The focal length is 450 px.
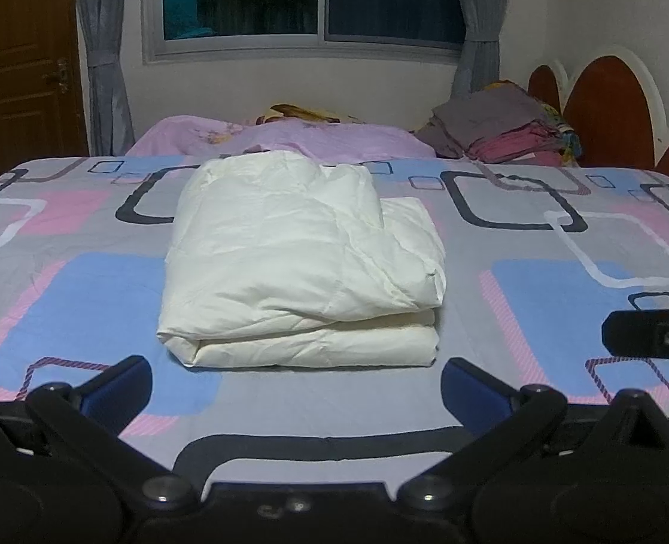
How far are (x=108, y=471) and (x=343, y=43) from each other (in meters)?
2.283

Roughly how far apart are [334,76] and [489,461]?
223.0 cm

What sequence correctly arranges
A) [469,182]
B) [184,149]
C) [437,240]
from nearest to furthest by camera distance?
[437,240] < [469,182] < [184,149]

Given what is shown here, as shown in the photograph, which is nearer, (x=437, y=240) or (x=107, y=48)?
(x=437, y=240)

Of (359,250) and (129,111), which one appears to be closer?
(359,250)

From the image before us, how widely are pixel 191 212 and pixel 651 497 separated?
1.594 ft

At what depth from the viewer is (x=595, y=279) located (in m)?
0.559

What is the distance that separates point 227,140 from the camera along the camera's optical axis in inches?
49.66

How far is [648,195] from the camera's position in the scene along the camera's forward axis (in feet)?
2.861

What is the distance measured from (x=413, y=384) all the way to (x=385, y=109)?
6.589 ft

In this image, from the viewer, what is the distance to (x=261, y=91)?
205.2cm

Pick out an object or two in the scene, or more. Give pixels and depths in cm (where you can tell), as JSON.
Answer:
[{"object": "headboard", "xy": [615, 112], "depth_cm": 146.6}, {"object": "pink blanket", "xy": [286, 136]}, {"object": "wooden door", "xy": [17, 35], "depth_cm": 161.3}, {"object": "cream padded garment", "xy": [304, 262], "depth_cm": 38.0}]

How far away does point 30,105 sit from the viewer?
1.825 meters

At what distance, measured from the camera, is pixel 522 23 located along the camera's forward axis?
1.957 metres

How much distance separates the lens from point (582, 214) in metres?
0.749

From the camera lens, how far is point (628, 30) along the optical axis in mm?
1337

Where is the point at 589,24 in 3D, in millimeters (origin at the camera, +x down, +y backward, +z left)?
(-1110, -1573, -1193)

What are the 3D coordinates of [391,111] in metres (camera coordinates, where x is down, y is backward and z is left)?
(-0.818, -2.169, -0.300)
